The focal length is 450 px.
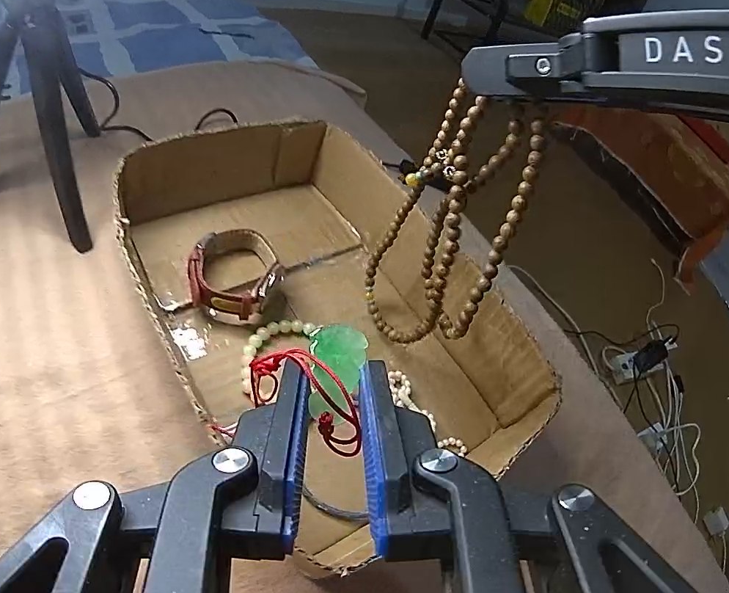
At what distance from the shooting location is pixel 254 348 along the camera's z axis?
0.843 ft

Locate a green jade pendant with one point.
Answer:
[341, 357]

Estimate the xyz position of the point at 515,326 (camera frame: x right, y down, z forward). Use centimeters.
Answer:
(8.9, 1.9, 25.8)

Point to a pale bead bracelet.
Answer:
[268,343]

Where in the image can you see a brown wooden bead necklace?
(447, 236)

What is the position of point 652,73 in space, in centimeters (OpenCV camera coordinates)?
(6.5, -4.7, 7.6)

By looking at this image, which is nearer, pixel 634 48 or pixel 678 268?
pixel 634 48

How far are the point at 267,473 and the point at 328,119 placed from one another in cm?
43.4

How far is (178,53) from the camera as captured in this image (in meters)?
0.47

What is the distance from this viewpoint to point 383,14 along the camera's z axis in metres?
1.77

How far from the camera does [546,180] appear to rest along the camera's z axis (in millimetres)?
1225

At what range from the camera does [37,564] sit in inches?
1.90

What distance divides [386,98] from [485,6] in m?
0.79

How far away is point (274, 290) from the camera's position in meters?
0.27

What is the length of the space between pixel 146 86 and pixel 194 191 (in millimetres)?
197

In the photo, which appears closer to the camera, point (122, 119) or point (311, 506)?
point (311, 506)

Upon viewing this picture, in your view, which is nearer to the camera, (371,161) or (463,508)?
(463,508)

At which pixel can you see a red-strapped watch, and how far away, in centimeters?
(235, 273), 28.4 centimeters

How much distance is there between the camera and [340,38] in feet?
4.75

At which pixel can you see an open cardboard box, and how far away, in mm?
[506, 376], 270 mm

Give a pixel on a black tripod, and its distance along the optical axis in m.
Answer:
(37,89), 0.200 m

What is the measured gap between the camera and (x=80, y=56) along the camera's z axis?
414 millimetres

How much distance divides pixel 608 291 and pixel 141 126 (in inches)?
40.64
